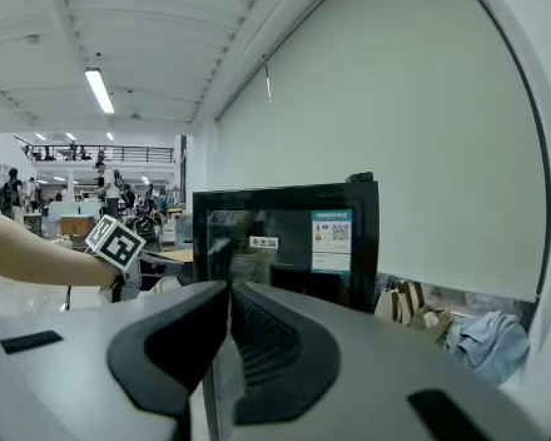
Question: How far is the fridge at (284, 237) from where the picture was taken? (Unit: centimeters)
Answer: about 35.2 cm

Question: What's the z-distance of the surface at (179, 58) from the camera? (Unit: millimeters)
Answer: about 1591 mm

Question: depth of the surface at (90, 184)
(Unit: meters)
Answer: about 3.398 m

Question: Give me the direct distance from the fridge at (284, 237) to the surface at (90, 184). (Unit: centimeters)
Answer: about 570.6 cm

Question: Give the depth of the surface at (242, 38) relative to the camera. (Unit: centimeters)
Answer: about 141.1 cm

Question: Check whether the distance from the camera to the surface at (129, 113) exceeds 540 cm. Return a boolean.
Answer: false

